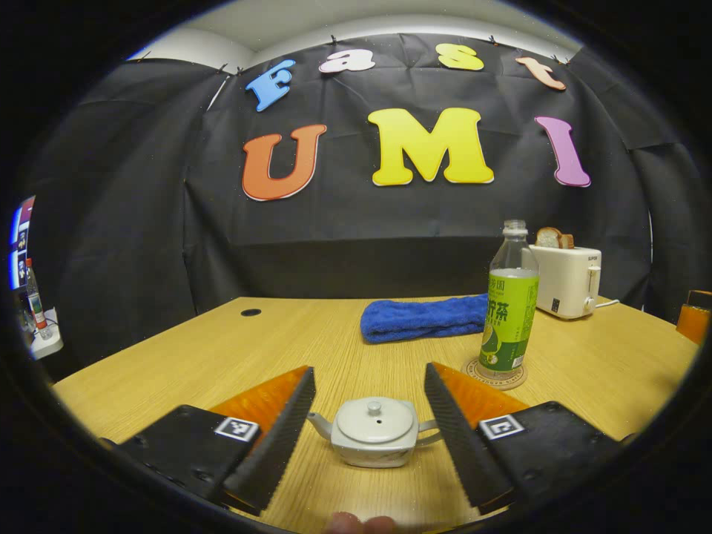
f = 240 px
Which one is more distant from the lens: the point at (351, 232) or the lidded teapot at (374, 442)?
(A) the lidded teapot at (374, 442)
(B) the point at (351, 232)
-> (B) the point at (351, 232)
Compared to the point at (466, 366), how much farther from the lens is the point at (463, 156)?
(A) 11.3 in
(B) 7.2 in
-> (A) 11.3 in
Estimate depth: the point at (263, 231).
(A) 15.0 in
(B) 83.3 in
(C) 47.0 in
(D) 26.5 in
-> (D) 26.5 in
How far from the camera would you say the point at (344, 224) is?
(A) 24.6 in
(B) 74.7 in
(C) 42.9 in
(D) 130.4 in
-> (A) 24.6 in
Give me the depth of the point at (539, 200).
(A) 9.1 in
(B) 19.5 in
-> (B) 19.5 in
camera to the point at (420, 272) distance pls
(A) 23.7 in
(B) 43.2 in
-> (A) 23.7 in
